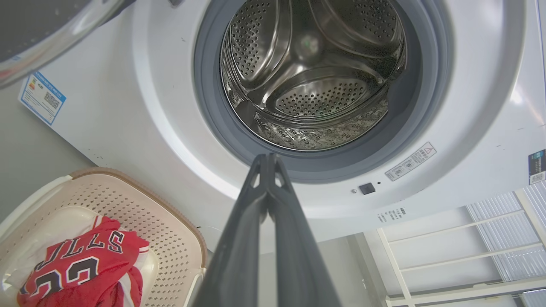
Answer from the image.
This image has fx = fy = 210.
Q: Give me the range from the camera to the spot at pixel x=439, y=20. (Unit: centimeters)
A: Estimated at 22.6 centimeters.
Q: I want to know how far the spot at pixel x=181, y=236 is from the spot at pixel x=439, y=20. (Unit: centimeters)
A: My estimate is 55.1 centimeters.
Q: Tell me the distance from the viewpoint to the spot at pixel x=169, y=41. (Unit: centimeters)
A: Somewhere near 29.0 centimeters.
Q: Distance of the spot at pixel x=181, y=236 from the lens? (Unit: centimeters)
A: It's roughly 44.9 centimeters from the lens.
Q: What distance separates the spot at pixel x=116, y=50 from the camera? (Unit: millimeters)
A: 286 millimeters or so.
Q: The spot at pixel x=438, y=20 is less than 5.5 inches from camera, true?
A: no
